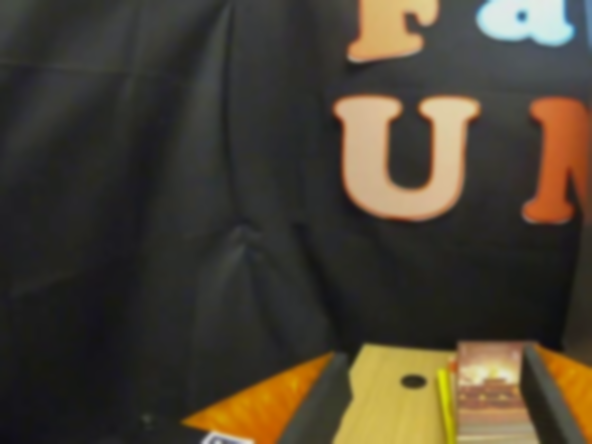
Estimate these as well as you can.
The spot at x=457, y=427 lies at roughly forty-four centimetres from the camera.
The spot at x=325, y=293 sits one hundred centimetres from the camera.
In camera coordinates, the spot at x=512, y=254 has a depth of seventy-one centimetres.
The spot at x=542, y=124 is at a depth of sixty-one centimetres.
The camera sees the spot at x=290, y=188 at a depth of ninety-four centimetres.
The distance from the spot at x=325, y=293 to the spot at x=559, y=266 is sixty-two centimetres.
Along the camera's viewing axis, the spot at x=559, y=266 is sixty-six centimetres out.
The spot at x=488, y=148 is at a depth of sixty-nine centimetres.
